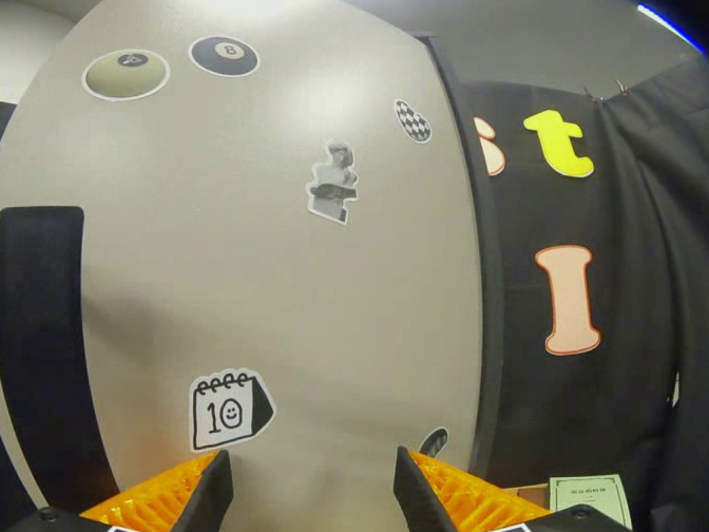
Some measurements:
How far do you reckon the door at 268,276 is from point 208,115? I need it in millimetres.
97mm
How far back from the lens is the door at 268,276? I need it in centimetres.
15.5cm
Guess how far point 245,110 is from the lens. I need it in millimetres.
156mm
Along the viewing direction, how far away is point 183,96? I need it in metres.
0.130m
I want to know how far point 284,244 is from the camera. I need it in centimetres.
16.3cm
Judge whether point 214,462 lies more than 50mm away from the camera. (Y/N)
Y
